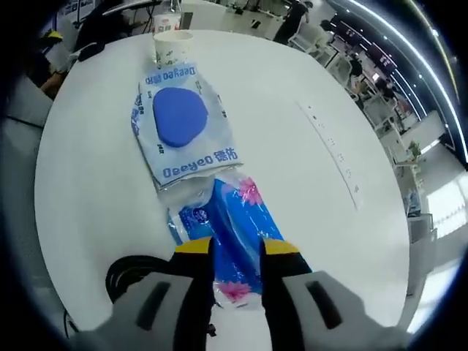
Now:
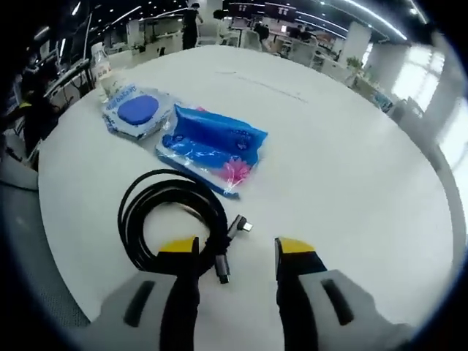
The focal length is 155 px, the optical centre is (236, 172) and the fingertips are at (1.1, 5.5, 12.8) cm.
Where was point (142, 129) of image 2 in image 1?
[166, 163]
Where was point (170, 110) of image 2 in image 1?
[213, 160]
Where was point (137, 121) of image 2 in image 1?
[166, 140]
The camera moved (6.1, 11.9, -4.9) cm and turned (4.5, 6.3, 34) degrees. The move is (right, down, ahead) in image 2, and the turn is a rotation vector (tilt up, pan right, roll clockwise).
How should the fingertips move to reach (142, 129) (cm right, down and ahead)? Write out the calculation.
Same point in image 1: (166, 163)
Lens distortion: too large to triangulate
Depth ~ 19.7 cm
Right of the camera ~ -14.3 cm
Down from the camera ~ -6.5 cm
Offset = (right, down, depth) - fingertips = (-14.3, -6.5, 19.7) - (1.1, 5.5, 12.8) = (-15.4, -12.0, 6.9) cm
Between the fingers? no
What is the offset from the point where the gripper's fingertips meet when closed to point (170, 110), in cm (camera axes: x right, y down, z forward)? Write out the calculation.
Same point in image 1: (213, 160)
Lens distortion: too large to triangulate
Depth ~ 21.5 cm
Right of the camera ~ -10.6 cm
Down from the camera ~ -9.7 cm
Offset = (right, down, depth) - fingertips = (-10.6, -9.7, 21.5) - (1.1, 5.5, 12.8) = (-11.7, -15.2, 8.7) cm
Between the fingers? no
